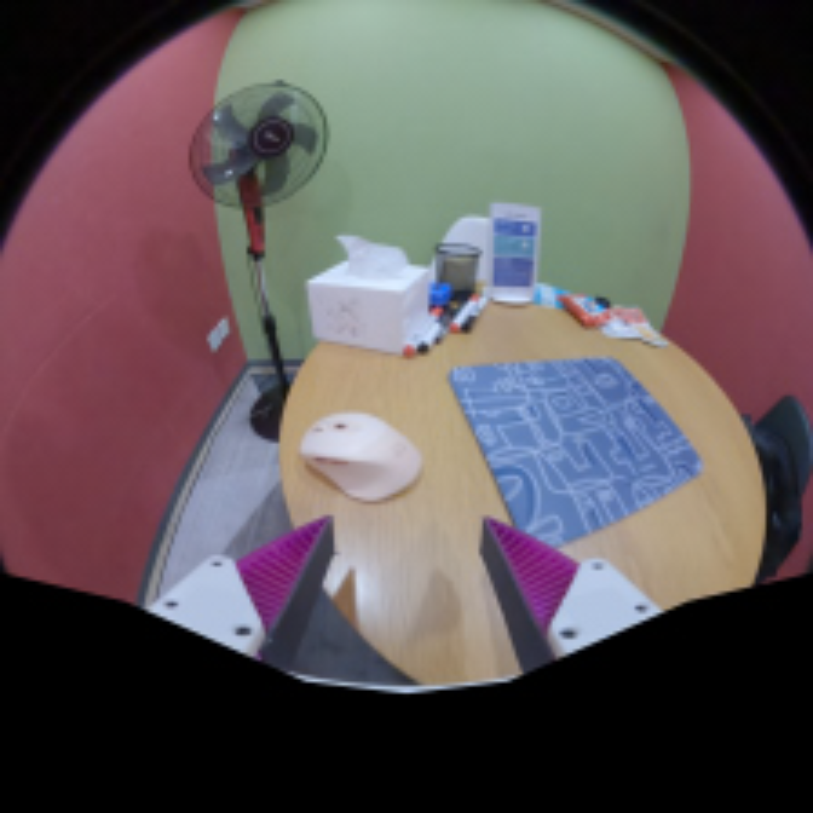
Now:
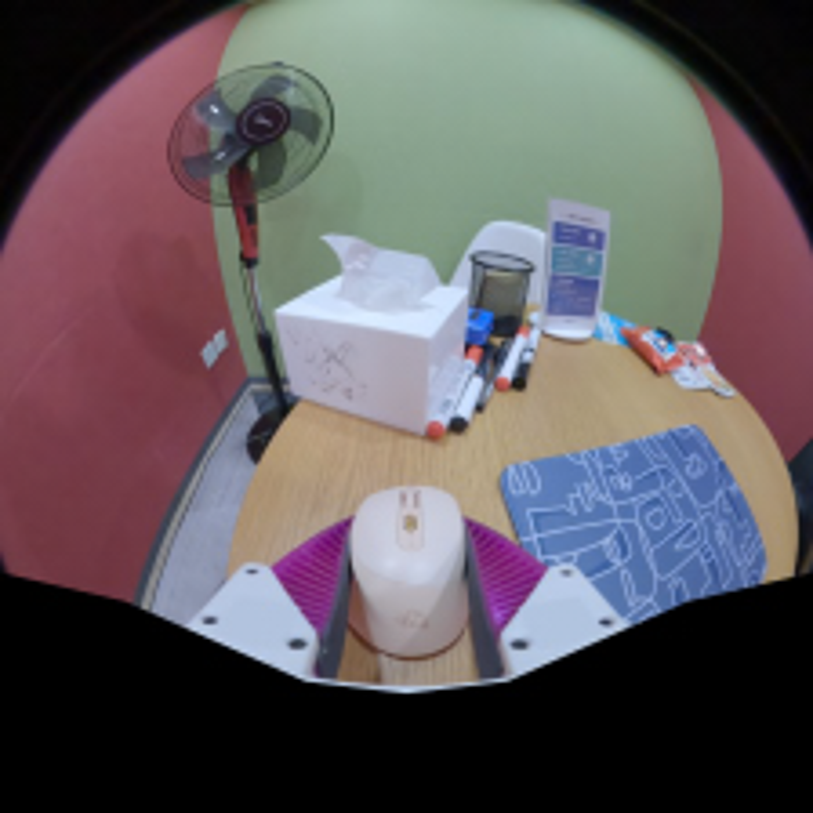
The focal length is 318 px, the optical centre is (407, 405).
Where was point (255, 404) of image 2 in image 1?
[255, 385]
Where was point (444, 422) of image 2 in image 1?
[414, 346]
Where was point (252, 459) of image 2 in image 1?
[255, 431]
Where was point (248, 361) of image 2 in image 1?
[248, 346]
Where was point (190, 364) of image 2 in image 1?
[198, 349]
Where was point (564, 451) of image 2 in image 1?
[493, 362]
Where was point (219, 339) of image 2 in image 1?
[222, 326]
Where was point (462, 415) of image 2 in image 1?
[426, 342]
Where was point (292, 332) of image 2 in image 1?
[318, 295]
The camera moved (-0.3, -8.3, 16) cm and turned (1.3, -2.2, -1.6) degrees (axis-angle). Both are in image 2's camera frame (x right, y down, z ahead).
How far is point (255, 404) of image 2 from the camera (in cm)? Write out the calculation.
Match in image 1: (255, 385)
Lens distortion: too large to triangulate
Depth ≈ 142.9 cm
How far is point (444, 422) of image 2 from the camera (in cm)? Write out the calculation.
Match in image 1: (414, 346)
Lens distortion: small
With the camera's turn undone = (414, 346) rotated by (-1.3, 2.2, 1.6) degrees = (428, 354)
Shift in y = 354 − 422 = -68 px
Pixels from centre = 354 − 405 = -51 px
Depth = (focal length × move down − pixels from centre × move ahead) / shift = (318 × (-8.3) − (-51) × 16) / (-68) = (-2639.4 − (-816)) / (-68) = -1823.4 / (-68) = 26.8 cm
